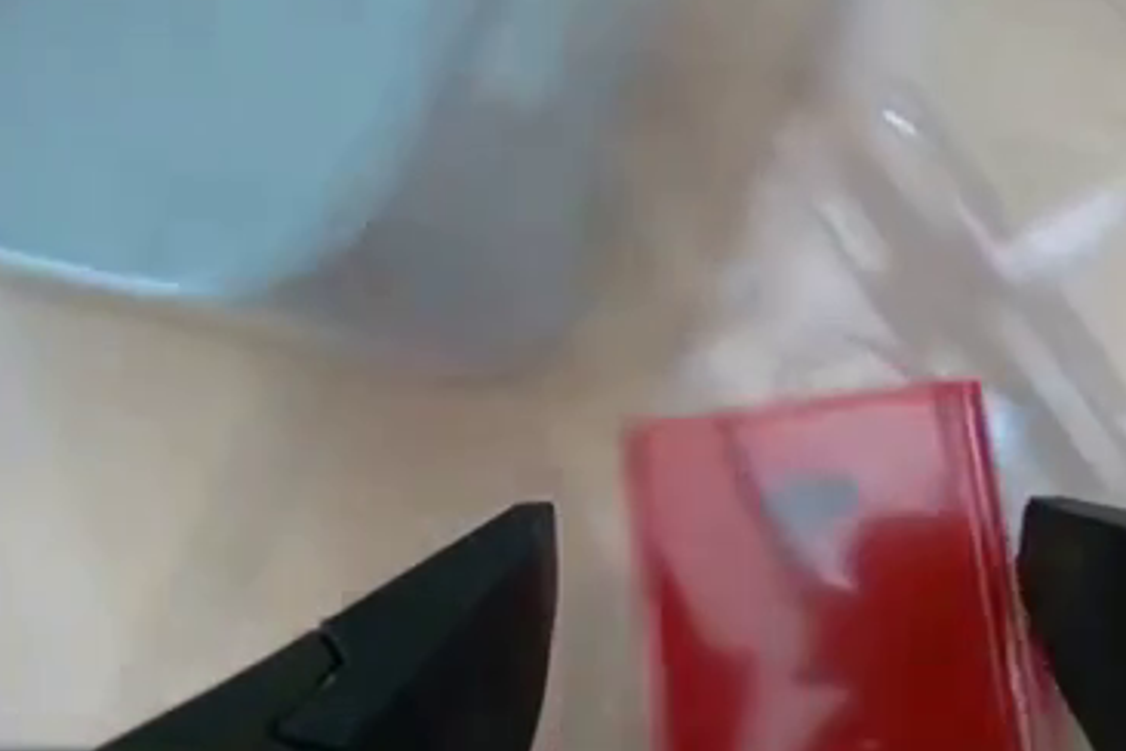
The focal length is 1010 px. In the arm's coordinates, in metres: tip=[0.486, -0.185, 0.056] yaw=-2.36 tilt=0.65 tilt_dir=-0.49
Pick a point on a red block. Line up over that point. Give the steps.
Red block: pixel (850, 635)
Where the gripper would land: (817, 560)
Offset right in the picture ≈ 0.004 m
Offset up in the picture ≈ -0.008 m
Picture right, in the arm's axes = (cos(yaw), sin(yaw)) = (cos(-2.36), sin(-2.36)) = (-0.710, -0.704)
Picture up, in the arm's axes = (-sin(yaw), cos(yaw)) = (0.704, -0.710)
Move = offset right × picture right + offset up × picture up = 0.004 × (-0.710, -0.704) + (-0.008) × (0.704, -0.710) = (-0.008, 0.003) m
Goal = tip + move = (0.486, -0.185) + (-0.008, 0.003) = (0.478, -0.182) m
Length of the move = √((-0.008)² + 0.003²) = 0.009 m
Lined up before the move (within 0.02 m)? 0.009 < 0.02, so yes
